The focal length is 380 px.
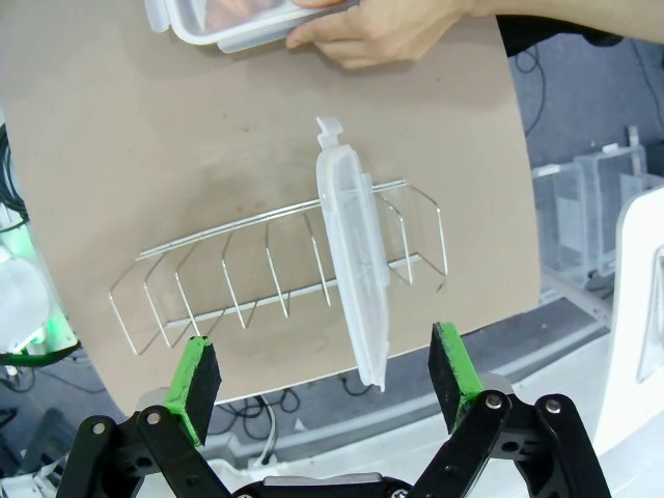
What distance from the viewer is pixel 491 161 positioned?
0.399 m

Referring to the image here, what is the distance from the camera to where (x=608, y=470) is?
0.941 metres

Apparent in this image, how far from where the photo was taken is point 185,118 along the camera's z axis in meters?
0.350

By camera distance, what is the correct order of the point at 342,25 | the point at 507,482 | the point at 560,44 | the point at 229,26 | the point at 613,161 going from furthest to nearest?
the point at 613,161 > the point at 560,44 > the point at 507,482 > the point at 229,26 > the point at 342,25

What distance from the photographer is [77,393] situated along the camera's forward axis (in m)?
1.403

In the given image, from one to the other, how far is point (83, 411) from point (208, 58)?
180.4 cm

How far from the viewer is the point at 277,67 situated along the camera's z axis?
34.6 centimetres

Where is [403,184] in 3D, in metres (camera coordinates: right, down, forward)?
(0.075, -0.076, 0.391)

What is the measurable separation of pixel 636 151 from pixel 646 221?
4.147 feet

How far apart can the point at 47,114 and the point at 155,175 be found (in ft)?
0.540

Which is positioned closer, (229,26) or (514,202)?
(229,26)

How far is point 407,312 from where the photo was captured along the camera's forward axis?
0.440 m

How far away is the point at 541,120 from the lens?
128.6 centimetres

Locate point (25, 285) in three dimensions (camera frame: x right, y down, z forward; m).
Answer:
(-0.506, 0.048, 0.475)

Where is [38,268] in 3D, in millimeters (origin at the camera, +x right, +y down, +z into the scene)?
(-488, 20, 494)

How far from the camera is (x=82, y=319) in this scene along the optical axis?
39.5cm

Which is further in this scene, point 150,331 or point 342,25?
point 150,331

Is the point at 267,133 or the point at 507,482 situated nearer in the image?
the point at 267,133

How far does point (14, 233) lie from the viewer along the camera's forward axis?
18.54 inches

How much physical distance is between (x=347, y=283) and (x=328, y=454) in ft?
5.072

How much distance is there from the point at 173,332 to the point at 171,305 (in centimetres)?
3.4

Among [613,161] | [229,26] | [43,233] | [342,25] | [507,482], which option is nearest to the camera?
[342,25]

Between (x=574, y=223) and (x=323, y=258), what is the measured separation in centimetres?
139.1
